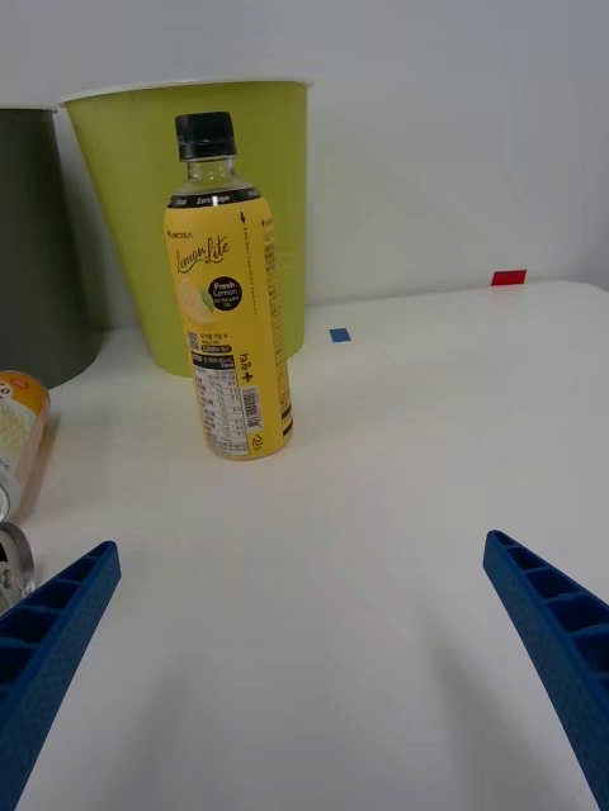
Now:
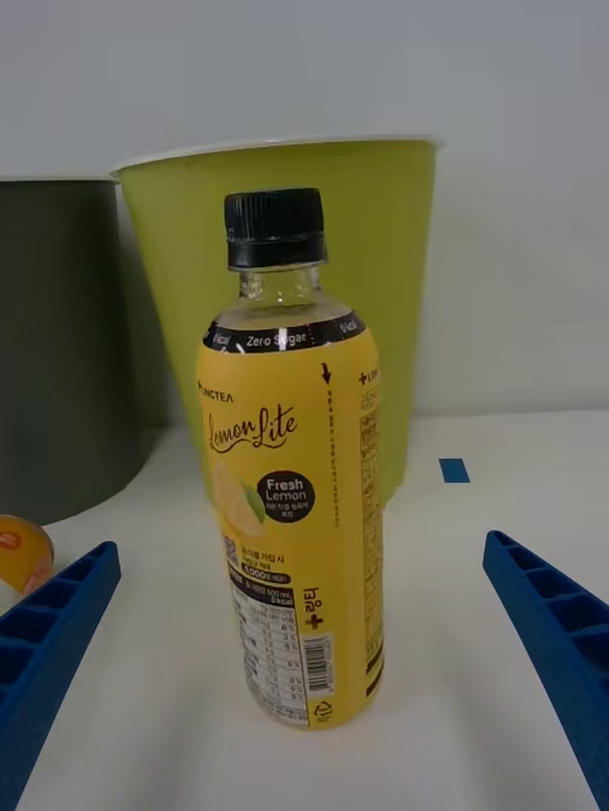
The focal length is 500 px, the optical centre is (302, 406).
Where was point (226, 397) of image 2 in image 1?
[187, 235]
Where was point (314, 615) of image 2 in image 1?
[246, 372]
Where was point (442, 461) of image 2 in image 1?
[331, 331]
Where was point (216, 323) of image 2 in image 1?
[175, 195]
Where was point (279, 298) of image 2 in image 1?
[211, 177]
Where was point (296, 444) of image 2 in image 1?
[229, 259]
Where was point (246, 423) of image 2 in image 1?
[200, 249]
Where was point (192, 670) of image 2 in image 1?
[169, 449]
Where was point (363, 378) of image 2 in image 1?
[263, 222]
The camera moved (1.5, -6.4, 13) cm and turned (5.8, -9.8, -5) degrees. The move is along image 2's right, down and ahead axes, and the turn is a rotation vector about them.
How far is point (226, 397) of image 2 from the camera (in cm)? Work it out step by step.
Match in image 1: (187, 235)
Lens distortion: small
With the camera's turn undone = (187, 235) rotated by (-5.8, 9.8, 5) degrees = (289, 288)
Disparity in y = 288 − 397 = -109 px
Pixels from centre = 288 − 406 = -118 px
Depth = (focal length × move down − pixels from centre × move ahead) / disparity = (500 × (-6.4) − (-118) × 13) / (-109) = (-3200 − (-1534)) / (-109) = -1666 / (-109) = 15.3 cm
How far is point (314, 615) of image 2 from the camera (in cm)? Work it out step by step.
Match in image 1: (246, 372)
Lens distortion: small
With the camera's turn undone = (246, 372) rotated by (-5.8, 9.8, 5) degrees = (333, 422)
Disparity in y = 422 − 615 = -193 px
Pixels from centre = 422 − 406 = 16 px
Depth = (focal length × move down − pixels from centre × move ahead) / disparity = (500 × (-6.4) − 16 × 13) / (-193) = (-3200 − 208) / (-193) = -3408 / (-193) = 17.7 cm
